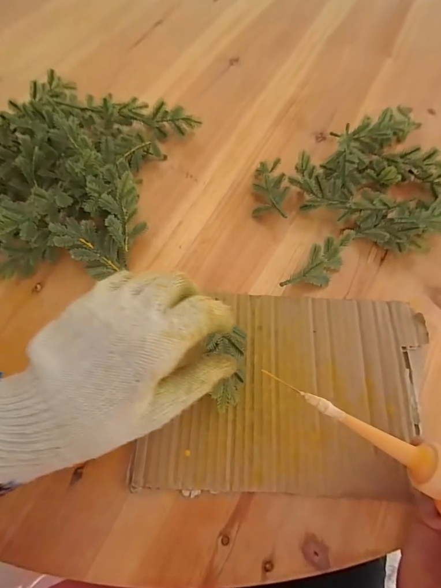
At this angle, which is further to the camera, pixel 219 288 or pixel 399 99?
pixel 399 99

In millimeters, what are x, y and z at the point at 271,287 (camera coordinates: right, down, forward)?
(52, -6, 331)

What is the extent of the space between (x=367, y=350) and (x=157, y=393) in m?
0.206

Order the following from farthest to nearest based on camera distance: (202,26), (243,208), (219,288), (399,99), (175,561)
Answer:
(202,26)
(399,99)
(243,208)
(219,288)
(175,561)

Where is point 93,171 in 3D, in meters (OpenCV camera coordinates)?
(-0.125, -0.120, 0.315)

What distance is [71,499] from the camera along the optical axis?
0.252 m

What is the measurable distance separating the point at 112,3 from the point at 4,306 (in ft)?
1.760

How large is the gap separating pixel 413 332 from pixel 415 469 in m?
0.149

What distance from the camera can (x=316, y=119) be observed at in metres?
0.439

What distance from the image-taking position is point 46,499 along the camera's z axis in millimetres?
251

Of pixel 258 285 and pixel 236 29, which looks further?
pixel 236 29

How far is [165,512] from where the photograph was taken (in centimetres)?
25.1

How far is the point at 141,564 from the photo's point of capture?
236 mm

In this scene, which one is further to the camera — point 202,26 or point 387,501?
point 202,26

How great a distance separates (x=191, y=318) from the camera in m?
0.188

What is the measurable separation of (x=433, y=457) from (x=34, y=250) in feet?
1.182

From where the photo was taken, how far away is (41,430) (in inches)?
6.41

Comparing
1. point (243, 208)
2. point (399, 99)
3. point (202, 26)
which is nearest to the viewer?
point (243, 208)

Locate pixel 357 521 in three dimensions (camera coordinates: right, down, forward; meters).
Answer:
(0.107, 0.178, 0.251)

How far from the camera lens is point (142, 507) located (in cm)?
25.1

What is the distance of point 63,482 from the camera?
0.255 meters

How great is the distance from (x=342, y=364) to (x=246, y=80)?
41.4 centimetres

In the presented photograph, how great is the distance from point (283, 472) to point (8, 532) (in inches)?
8.36
